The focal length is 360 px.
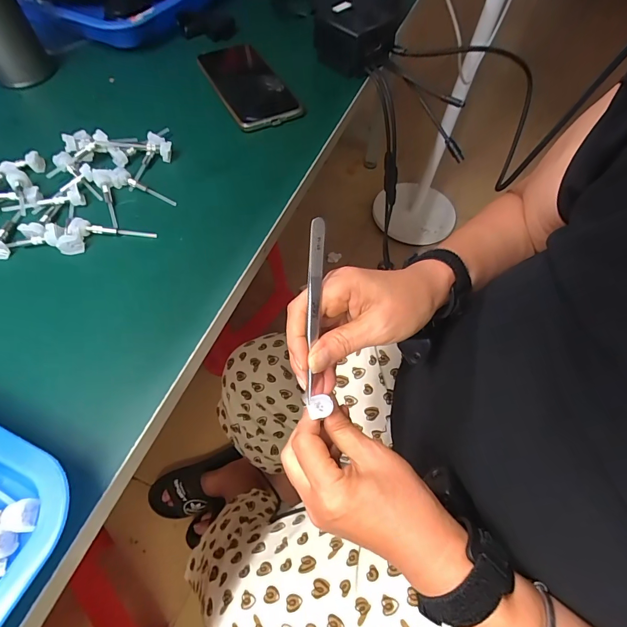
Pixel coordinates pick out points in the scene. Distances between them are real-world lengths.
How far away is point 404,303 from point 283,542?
34.8cm

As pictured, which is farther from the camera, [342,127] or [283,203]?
[342,127]

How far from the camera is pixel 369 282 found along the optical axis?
0.844 ft

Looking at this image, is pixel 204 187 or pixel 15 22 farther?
pixel 15 22

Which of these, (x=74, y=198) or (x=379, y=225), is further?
(x=379, y=225)

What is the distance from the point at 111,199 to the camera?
335mm

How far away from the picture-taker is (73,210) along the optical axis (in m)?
0.34

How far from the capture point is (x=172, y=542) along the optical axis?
32.34 inches

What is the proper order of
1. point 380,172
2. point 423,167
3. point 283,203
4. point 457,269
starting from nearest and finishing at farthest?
point 457,269 < point 283,203 < point 380,172 < point 423,167

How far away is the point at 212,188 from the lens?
34.5 cm

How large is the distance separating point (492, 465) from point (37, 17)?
70.4 centimetres

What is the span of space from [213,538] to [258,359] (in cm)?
28.0

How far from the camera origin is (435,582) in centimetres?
22.0

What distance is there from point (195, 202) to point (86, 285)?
118mm

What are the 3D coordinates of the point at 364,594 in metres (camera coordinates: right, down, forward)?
(0.053, 0.291, 0.375)

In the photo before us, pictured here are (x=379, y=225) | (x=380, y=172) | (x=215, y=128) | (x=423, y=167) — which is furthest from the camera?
(x=423, y=167)

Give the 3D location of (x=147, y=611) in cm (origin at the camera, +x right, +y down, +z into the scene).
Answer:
(-33.8, 60.8, 73.8)

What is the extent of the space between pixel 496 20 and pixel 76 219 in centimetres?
98.8

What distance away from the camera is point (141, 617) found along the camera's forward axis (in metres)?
0.73

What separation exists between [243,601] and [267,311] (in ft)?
2.54

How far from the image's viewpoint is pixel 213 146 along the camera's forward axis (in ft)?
1.23

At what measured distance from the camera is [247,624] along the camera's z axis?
0.38 metres

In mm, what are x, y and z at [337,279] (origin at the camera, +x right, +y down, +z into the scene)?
(17, -24, 257)
